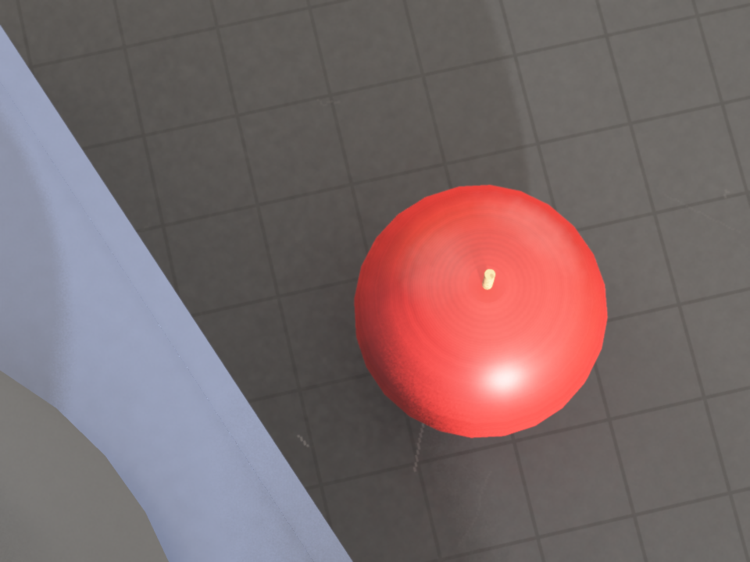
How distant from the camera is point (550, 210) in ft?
1.752

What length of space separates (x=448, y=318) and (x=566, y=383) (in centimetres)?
3.6

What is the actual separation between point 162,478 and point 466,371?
125 millimetres

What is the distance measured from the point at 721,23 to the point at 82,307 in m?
0.244

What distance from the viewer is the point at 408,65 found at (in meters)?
0.588

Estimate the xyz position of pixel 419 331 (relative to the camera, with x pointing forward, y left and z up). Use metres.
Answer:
(0.516, -0.011, -0.012)

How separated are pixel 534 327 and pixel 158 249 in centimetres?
11.5

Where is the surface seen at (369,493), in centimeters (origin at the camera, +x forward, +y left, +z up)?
(56.1, 0.1, -5.5)

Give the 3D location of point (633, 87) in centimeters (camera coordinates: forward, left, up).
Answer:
(58.7, -7.0, 5.3)

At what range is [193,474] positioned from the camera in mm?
408

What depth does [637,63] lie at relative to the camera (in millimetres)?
589

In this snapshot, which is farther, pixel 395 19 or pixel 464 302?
pixel 395 19

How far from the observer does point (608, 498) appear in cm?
56.1

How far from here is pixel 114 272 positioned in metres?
0.417

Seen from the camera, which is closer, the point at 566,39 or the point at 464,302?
the point at 464,302

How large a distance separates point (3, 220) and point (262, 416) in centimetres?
15.9

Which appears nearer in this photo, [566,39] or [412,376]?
[412,376]

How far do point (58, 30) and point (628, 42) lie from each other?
0.510 ft

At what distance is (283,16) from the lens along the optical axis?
23.25 inches

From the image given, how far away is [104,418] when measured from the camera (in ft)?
1.347

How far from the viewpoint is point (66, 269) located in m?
0.417
